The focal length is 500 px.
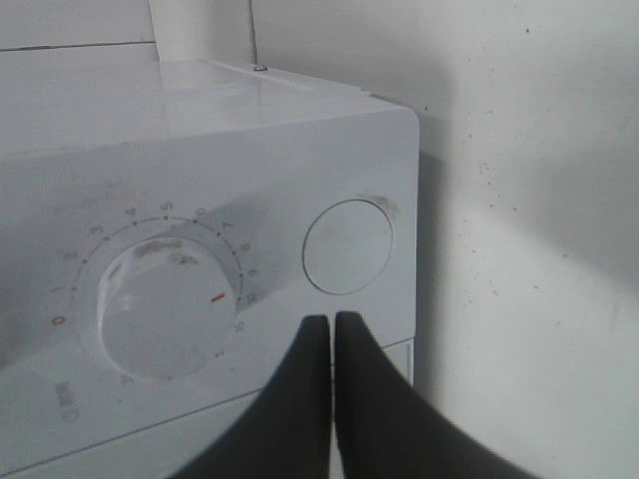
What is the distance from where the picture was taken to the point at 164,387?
162 mm

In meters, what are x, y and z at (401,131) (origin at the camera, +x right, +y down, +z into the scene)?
(0.027, -0.030, 0.166)

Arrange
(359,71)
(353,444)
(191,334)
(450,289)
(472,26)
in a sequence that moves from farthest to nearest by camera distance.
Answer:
(359,71)
(450,289)
(472,26)
(191,334)
(353,444)

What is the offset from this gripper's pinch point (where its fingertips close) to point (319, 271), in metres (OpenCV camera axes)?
(0.000, -0.014, 0.049)

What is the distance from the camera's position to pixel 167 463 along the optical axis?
0.173 metres

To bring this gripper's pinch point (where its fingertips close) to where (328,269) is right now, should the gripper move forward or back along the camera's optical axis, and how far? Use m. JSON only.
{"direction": "forward", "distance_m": 0.050}

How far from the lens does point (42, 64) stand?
81.2cm

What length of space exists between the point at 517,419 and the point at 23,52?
0.888 m

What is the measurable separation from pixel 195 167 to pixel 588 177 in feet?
0.346

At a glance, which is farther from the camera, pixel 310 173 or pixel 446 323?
pixel 446 323

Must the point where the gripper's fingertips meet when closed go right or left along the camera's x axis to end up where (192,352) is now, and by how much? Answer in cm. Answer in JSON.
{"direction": "left", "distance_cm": 3.6}

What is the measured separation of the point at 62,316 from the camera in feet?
0.465

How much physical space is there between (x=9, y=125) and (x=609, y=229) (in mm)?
170

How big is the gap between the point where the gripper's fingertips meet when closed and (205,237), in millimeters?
52

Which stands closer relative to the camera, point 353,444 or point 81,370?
point 353,444

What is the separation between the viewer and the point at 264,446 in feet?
0.213

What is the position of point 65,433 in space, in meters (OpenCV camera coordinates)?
(-0.078, 0.065, 0.155)

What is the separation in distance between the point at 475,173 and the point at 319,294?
0.223 feet

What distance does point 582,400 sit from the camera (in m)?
0.140

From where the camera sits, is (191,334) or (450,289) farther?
(450,289)

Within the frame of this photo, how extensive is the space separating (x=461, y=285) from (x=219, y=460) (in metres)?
0.142

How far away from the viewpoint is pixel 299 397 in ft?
0.260

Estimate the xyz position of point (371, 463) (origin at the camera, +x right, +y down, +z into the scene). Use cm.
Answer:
(0.6, 3.0, 6.2)

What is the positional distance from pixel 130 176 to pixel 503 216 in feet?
0.375

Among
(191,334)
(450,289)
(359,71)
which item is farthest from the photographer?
(359,71)

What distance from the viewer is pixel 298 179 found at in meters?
0.156

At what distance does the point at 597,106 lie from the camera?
0.125 m
